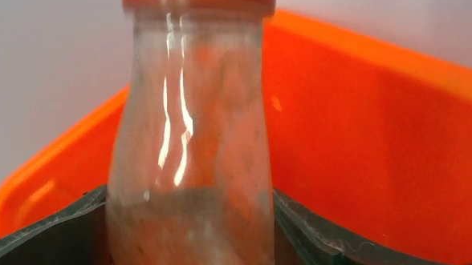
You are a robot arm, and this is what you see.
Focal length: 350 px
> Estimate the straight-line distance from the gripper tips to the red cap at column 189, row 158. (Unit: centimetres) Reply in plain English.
The straight-line distance between the gripper tips and the red cap at column 189, row 158 is 5.6 cm.
